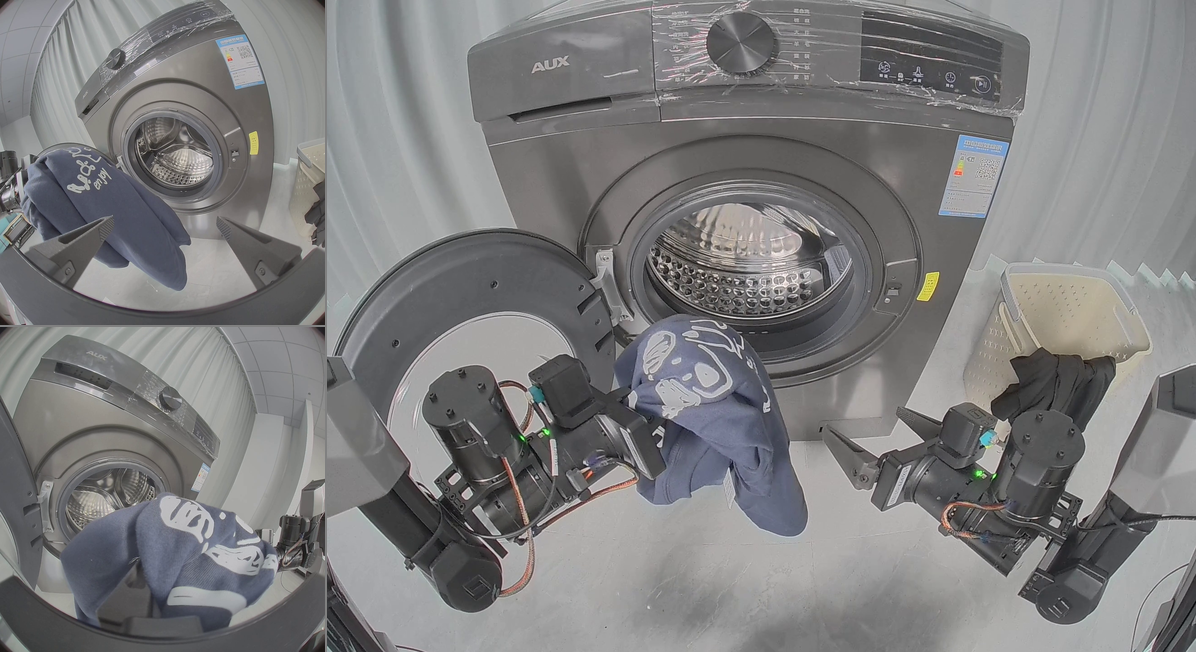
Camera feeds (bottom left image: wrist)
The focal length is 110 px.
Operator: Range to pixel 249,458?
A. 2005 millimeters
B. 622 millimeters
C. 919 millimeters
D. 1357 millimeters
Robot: A.
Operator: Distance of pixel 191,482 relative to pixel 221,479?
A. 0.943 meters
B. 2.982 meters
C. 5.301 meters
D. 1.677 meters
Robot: D.
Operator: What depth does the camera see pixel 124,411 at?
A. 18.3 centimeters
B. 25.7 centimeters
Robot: A.
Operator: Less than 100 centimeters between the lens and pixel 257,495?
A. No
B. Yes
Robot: A.
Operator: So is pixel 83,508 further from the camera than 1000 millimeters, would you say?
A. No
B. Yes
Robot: A.
